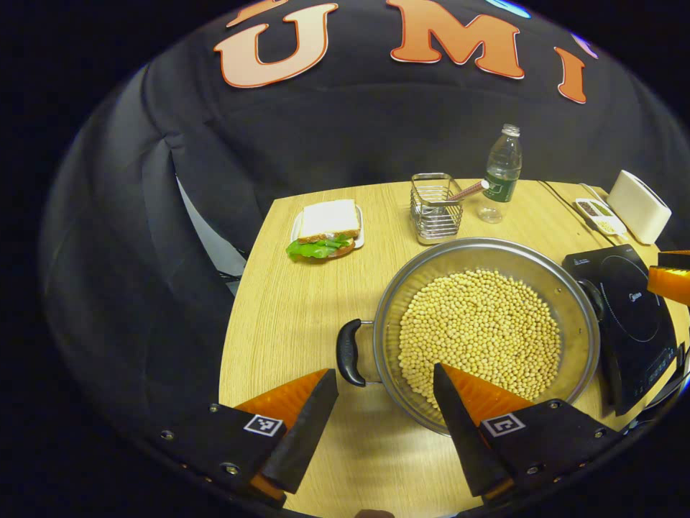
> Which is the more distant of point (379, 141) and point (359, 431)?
point (379, 141)
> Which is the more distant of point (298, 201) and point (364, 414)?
point (298, 201)
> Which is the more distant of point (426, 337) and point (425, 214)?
point (425, 214)
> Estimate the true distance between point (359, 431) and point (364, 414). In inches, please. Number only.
1.0
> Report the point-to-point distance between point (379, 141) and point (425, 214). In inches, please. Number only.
11.2
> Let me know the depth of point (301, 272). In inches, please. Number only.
15.0
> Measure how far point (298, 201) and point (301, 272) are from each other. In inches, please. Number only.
10.1
